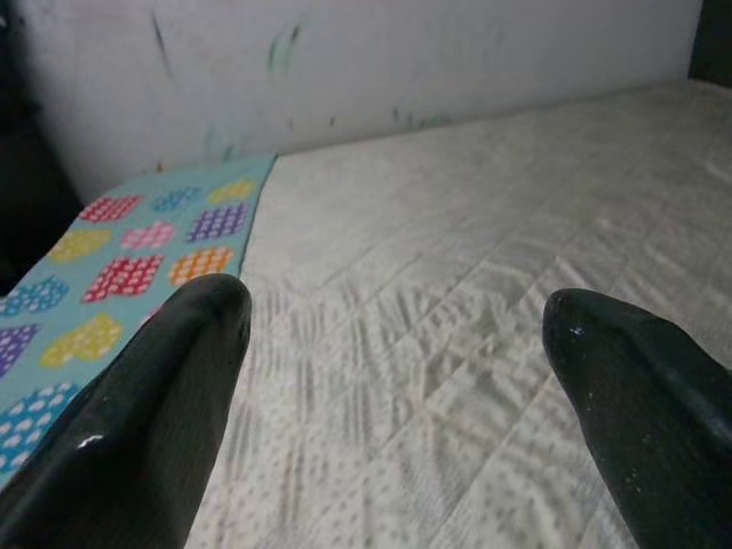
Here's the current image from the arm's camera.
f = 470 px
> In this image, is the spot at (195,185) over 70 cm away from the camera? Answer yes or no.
Yes.
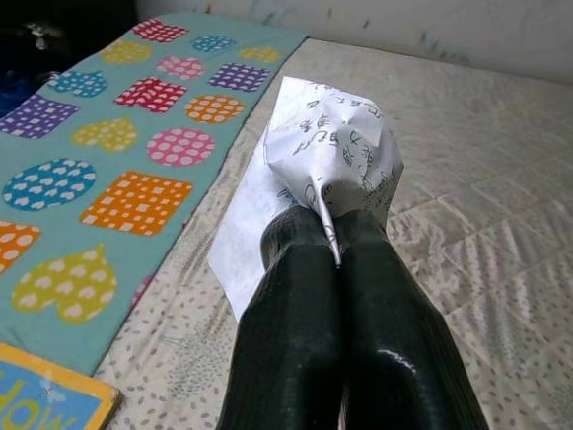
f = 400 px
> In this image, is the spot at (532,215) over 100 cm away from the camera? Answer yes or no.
No.
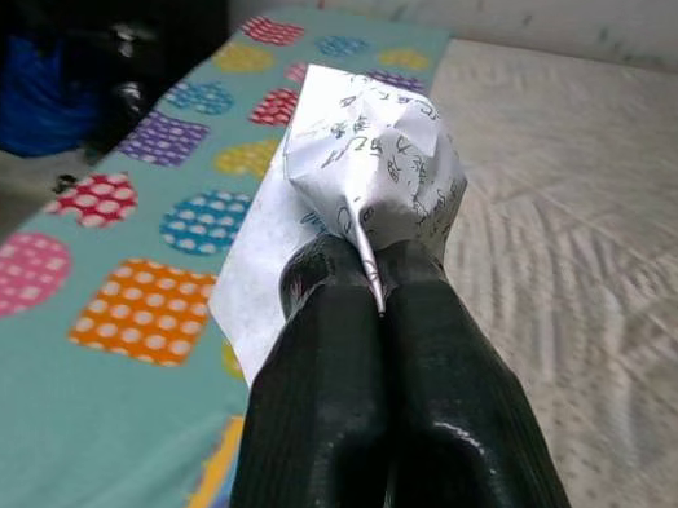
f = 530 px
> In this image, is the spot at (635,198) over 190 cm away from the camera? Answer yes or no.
No.
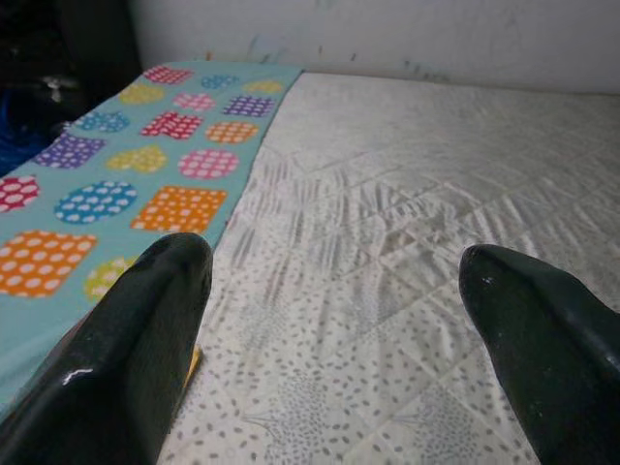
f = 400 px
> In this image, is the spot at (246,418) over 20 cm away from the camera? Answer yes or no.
Yes.
